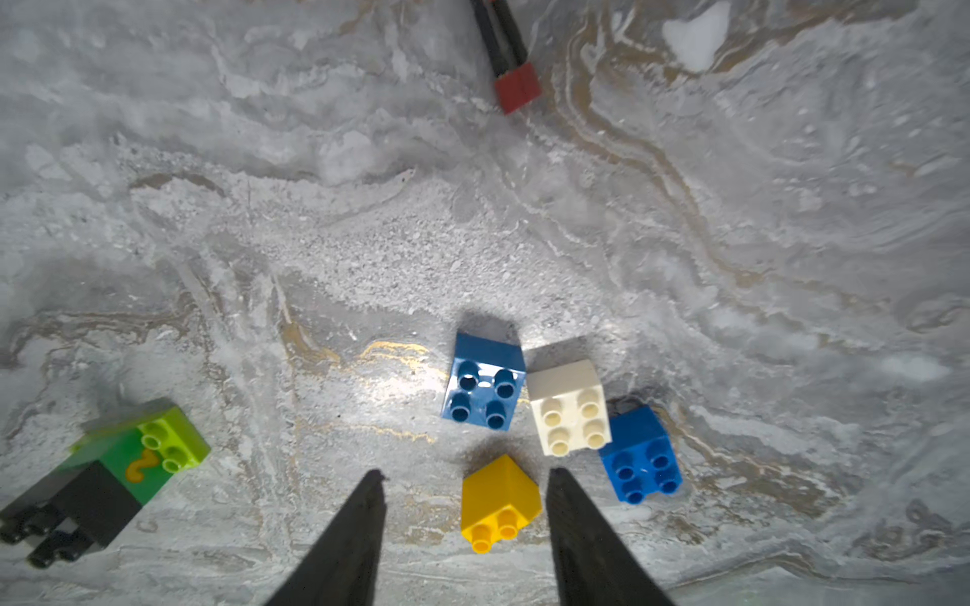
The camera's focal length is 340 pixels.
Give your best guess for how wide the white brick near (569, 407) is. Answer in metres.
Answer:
About 0.032 m.
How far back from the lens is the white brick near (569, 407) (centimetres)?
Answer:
About 15.0 cm.
